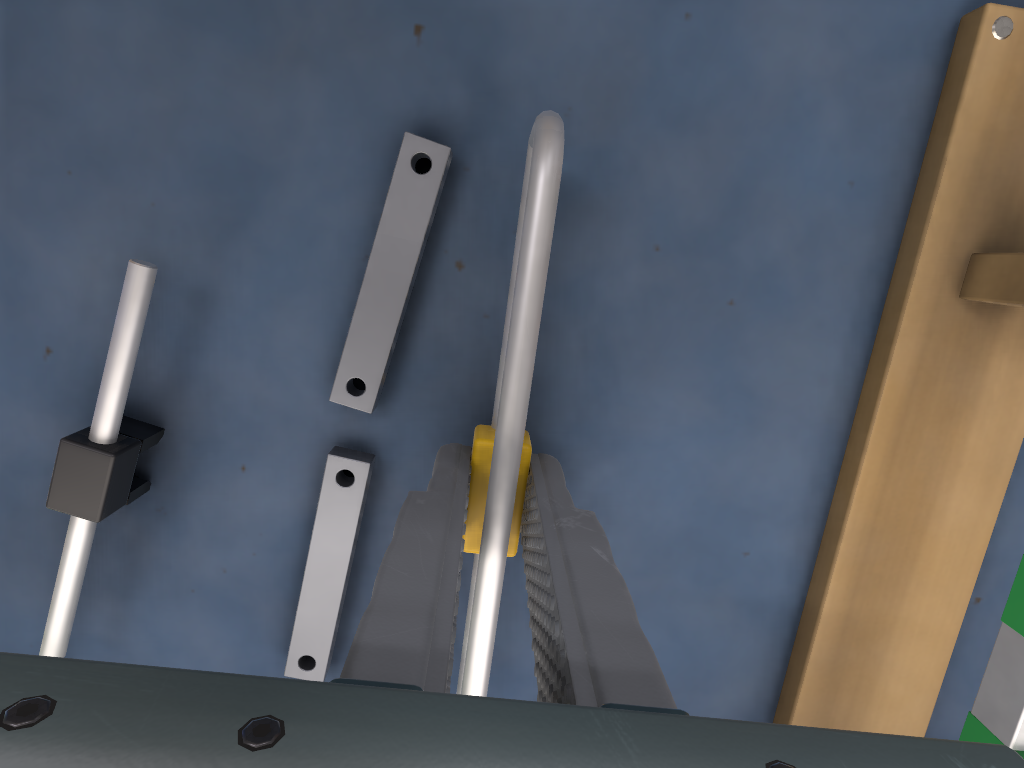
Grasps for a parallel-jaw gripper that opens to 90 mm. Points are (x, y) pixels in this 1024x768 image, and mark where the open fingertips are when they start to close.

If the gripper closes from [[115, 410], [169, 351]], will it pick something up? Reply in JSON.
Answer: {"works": false, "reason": "too_narrow"}

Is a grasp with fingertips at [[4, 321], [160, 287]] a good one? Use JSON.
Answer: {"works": false, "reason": "finger_hits_object"}

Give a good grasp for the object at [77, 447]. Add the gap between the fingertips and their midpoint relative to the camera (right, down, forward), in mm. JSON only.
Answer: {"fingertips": [[98, 367], [184, 394]], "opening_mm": 30, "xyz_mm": [-132, -1, 208]}

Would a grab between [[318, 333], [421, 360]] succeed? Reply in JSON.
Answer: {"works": true}

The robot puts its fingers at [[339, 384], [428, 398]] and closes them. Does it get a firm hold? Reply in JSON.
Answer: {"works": false, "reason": "off_balance"}

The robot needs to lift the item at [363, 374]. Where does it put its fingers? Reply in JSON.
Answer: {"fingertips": [[351, 246], [445, 260]]}

